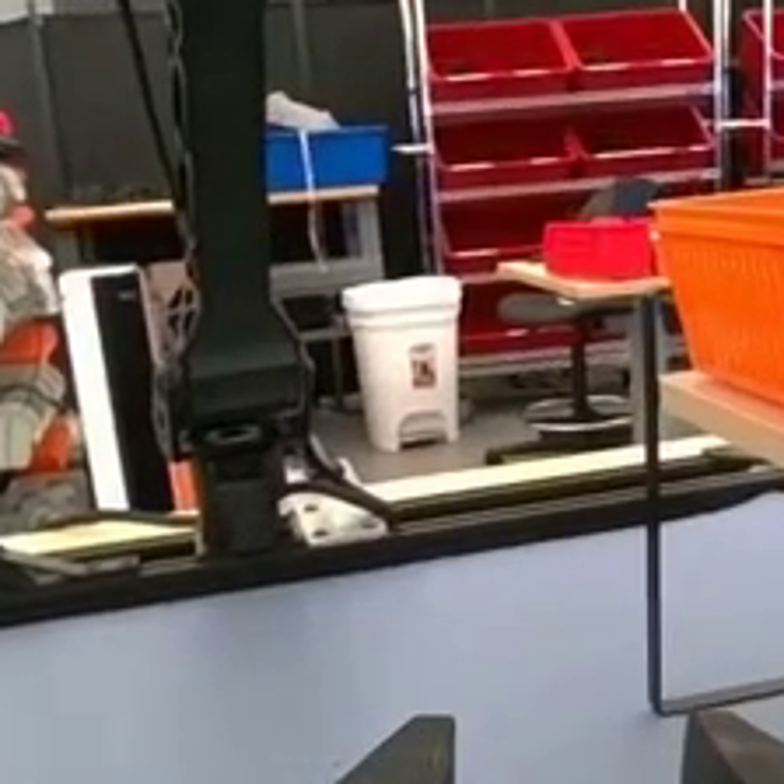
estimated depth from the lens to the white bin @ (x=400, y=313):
3.54 m
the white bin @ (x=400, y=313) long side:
0.49 m
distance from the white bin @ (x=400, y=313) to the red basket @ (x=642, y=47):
1.19 m
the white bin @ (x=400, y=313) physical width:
0.31 m
